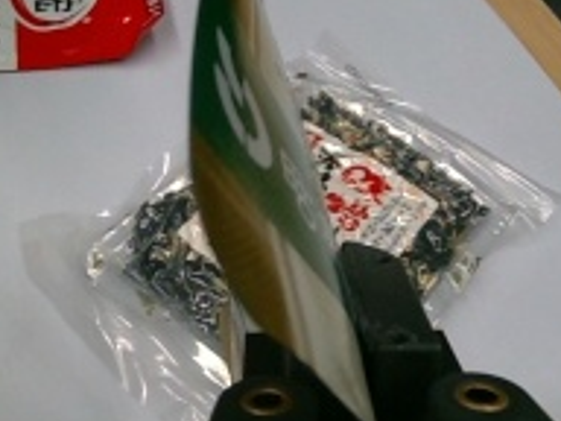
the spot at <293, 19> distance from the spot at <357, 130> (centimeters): 12.6
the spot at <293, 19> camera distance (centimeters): 48.0
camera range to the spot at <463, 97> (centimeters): 45.4
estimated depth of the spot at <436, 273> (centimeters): 34.9
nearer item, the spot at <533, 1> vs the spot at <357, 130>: spot at <357, 130>
